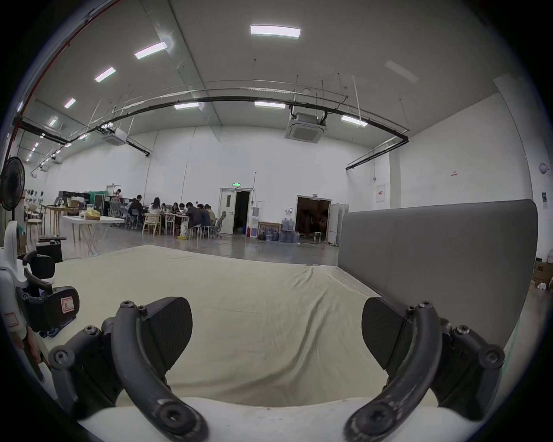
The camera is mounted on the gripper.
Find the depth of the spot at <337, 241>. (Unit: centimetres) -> About 664.3 cm
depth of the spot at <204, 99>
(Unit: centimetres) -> About 314.0 cm
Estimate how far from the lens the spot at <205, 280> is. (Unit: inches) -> About 33.9 in
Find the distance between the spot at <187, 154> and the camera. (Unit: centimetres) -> About 691.0 cm
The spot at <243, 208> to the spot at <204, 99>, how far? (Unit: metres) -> About 5.051 m
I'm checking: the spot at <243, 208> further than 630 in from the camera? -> Nope
